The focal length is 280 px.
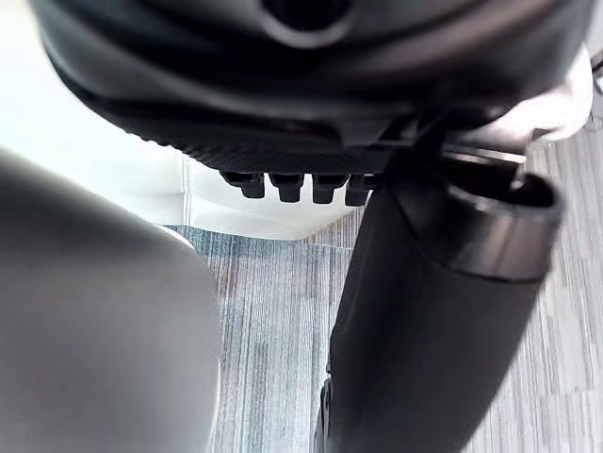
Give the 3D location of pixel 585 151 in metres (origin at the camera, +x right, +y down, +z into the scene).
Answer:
(1.135, -0.378, 1.142)

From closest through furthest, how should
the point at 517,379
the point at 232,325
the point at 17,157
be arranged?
the point at 17,157 < the point at 232,325 < the point at 517,379

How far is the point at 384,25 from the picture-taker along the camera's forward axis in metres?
0.04

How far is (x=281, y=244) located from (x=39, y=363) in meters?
0.58

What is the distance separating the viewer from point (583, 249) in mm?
1033

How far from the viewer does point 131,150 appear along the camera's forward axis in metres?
0.26

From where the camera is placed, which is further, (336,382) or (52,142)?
(52,142)

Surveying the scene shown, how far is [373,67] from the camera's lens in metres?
0.04

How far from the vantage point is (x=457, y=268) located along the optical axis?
0.04 meters

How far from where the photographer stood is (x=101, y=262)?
0.358ft

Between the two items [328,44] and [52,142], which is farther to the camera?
[52,142]

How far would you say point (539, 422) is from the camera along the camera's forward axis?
2.734 ft

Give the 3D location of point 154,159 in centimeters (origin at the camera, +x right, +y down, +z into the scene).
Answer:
(-15.2, -8.0, 27.1)

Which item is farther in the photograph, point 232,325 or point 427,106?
point 232,325

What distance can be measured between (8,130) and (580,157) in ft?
5.37

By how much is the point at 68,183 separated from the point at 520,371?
110.7 centimetres

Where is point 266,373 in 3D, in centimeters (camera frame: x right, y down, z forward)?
(-9.9, 28.0, 60.1)

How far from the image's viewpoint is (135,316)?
0.12 meters

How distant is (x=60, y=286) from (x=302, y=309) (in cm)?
57.8

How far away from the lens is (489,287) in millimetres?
38

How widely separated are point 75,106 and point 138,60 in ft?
0.84

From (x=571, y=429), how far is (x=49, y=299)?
1340 millimetres

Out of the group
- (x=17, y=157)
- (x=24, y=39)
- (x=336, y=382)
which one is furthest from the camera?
(x=24, y=39)
